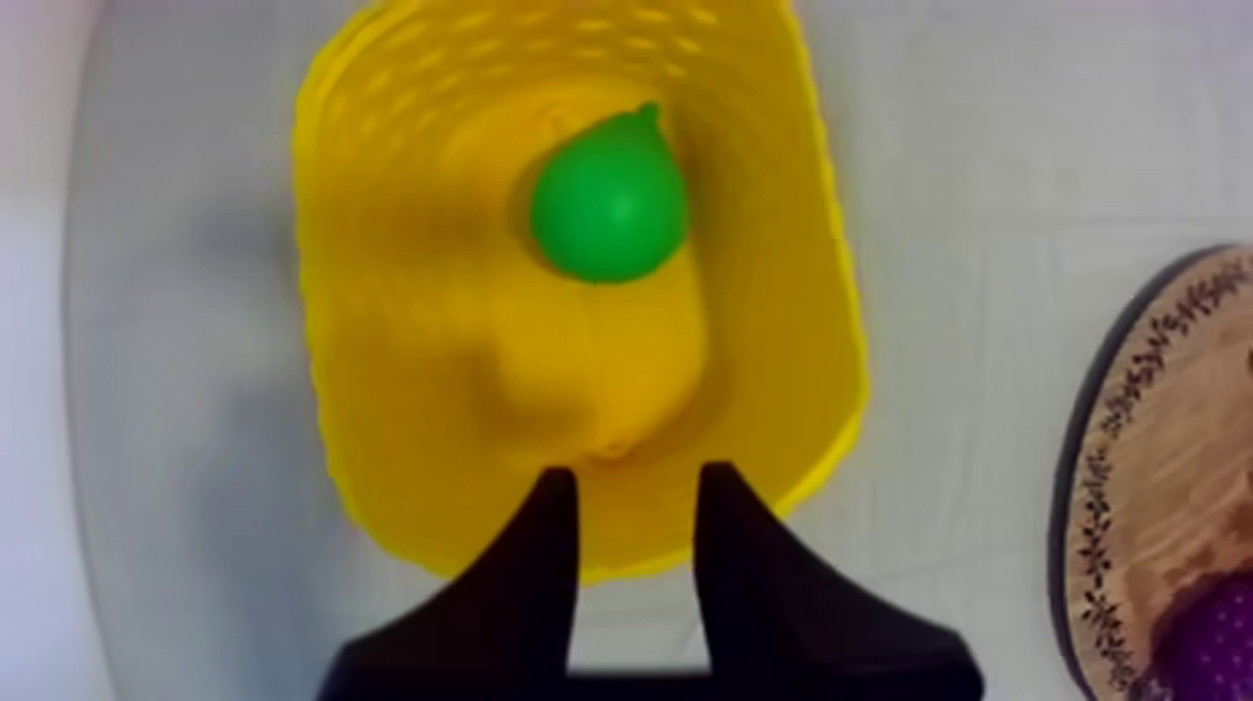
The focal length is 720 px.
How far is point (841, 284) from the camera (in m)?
0.241
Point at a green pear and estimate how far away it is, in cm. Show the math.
Position in the image: (608, 196)
Endpoints: (530, 228), (680, 178)
Size in the image = √((680 - 530)² + (228 - 178)²) = 158 px
Real size ≈ 6.5 cm
Depth = focal length · real size / size in the image = 720 · 6.5 / 158 = 29.6 cm
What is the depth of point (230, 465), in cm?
35.1
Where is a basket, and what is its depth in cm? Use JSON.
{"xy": [810, 357], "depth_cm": 26.4}
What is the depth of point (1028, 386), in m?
0.343
